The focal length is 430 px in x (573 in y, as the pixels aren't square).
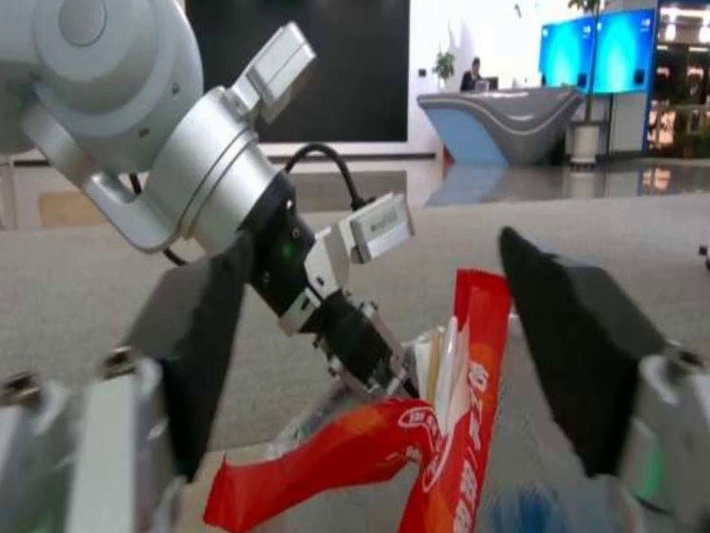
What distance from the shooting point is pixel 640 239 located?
232.3 cm

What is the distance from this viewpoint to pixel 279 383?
107.2 cm

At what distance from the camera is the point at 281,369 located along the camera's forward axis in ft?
3.700

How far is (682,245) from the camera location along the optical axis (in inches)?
86.69

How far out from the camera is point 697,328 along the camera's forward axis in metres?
1.262

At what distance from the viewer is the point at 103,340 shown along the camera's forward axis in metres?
1.177

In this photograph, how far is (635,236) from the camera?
2368mm

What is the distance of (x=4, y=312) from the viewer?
1.369m

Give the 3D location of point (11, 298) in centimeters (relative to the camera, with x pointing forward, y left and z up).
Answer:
(146.7, 119.3, -8.4)

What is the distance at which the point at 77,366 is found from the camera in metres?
1.058
